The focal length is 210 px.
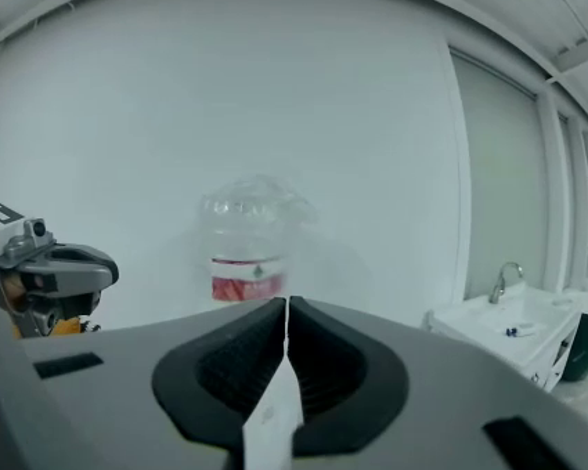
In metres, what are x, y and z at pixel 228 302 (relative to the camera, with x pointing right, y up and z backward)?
(-0.154, -0.163, -0.489)

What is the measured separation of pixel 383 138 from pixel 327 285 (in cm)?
70.4

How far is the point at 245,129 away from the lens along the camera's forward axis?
78.3cm

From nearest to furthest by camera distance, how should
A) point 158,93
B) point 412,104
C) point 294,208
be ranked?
point 294,208 < point 158,93 < point 412,104

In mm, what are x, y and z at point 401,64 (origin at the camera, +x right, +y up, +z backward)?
(590, 886, -810)

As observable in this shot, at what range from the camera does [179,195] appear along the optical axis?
31.24 inches

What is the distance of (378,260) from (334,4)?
4.629ft

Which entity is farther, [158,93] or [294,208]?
[158,93]

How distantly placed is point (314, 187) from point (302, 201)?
30.6 cm

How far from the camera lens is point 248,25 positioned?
714 millimetres

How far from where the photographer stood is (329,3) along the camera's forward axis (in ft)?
2.397

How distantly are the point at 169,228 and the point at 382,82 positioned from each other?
1.210 metres

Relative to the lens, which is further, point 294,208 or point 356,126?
point 356,126

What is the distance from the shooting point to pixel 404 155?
2.828 ft

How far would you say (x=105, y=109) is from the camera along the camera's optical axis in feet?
2.304

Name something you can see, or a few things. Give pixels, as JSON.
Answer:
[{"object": "water jug", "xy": [249, 241]}]

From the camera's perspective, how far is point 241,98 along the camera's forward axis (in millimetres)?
764

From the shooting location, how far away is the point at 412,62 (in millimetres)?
814
